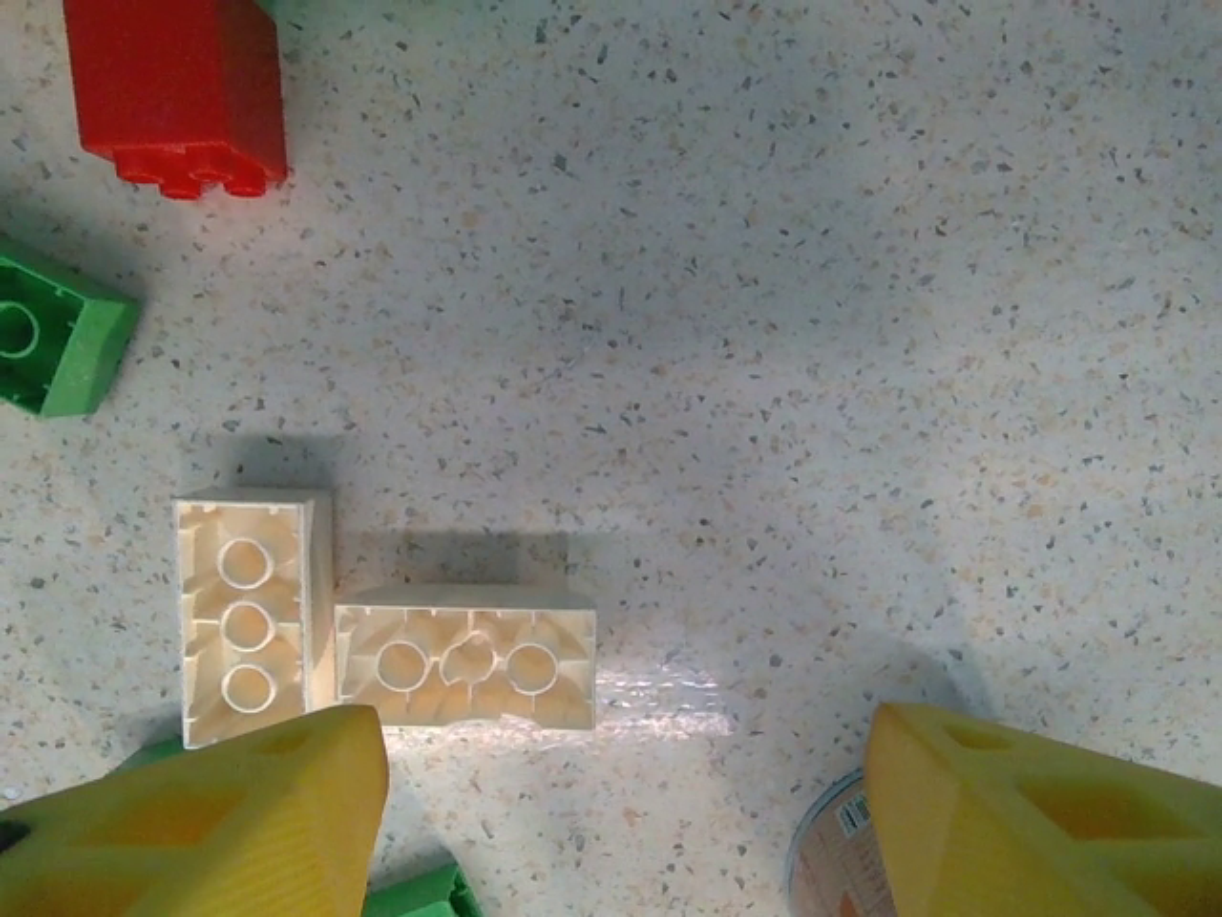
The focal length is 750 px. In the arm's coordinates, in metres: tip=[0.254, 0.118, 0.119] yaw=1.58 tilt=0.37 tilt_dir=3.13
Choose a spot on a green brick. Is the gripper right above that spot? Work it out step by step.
Green brick: at (58, 335)
Where the gripper would land: (618, 557)
Offset right in the picture ≈ -0.132 m
Offset up in the picture ≈ 0.060 m
Picture right, in the arm's axes = (cos(yaw), sin(yaw)) = (cos(1.58), sin(1.58)) = (-0.009, 1.000)
Picture up, in the arm's axes = (-sin(yaw), cos(yaw)) = (-1.000, -0.009)
Move = offset right × picture right + offset up × picture up = -0.132 × (-0.009, 1.000) + 0.060 × (-1.000, -0.009) = (-0.059, -0.133) m
New position = tip + move = (0.254, 0.118) + (-0.059, -0.133) = (0.195, -0.015) m
Distance to move = √((-0.059)² + (-0.133)²) = 0.145 m
Lined up (within 0.02 m)? 0.145 ≥ 0.02, so no
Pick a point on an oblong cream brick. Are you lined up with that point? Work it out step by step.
Oblong cream brick: at (463, 660)
Where the gripper would land: (618, 557)
Offset right in the picture ≈ -0.039 m
Offset up in the picture ≈ -0.021 m
Picture right, in the arm's axes = (cos(yaw), sin(yaw)) = (cos(1.58), sin(1.58)) = (-0.009, 1.000)
Picture up, in the arm's axes = (-sin(yaw), cos(yaw)) = (-1.000, -0.009)
Move = offset right × picture right + offset up × picture up = -0.039 × (-0.009, 1.000) + (-0.021) × (-1.000, -0.009) = (0.021, -0.039) m
New position = tip + move = (0.254, 0.118) + (0.021, -0.039) = (0.275, 0.079) m
Distance to move = √(0.021² + (-0.039)²) = 0.044 m
Lined up (within 0.02 m)? 0.044 ≥ 0.02, so no
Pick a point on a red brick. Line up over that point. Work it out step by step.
Red brick: at (176, 86)
Where the gripper would land: (618, 557)
Offset right in the picture ≈ -0.093 m
Offset up in the picture ≈ 0.111 m
Picture right, in the arm's axes = (cos(yaw), sin(yaw)) = (cos(1.58), sin(1.58)) = (-0.009, 1.000)
Picture up, in the arm's axes = (-sin(yaw), cos(yaw)) = (-1.000, -0.009)
Move = offset right × picture right + offset up × picture up = -0.093 × (-0.009, 1.000) + 0.111 × (-1.000, -0.009) = (-0.110, -0.094) m
New position = tip + move = (0.254, 0.118) + (-0.110, -0.094) = (0.144, 0.024) m
Distance to move = √((-0.110)² + (-0.094)²) = 0.145 m
Lined up before moving (within 0.02 m)? 0.145 ≥ 0.02, so no
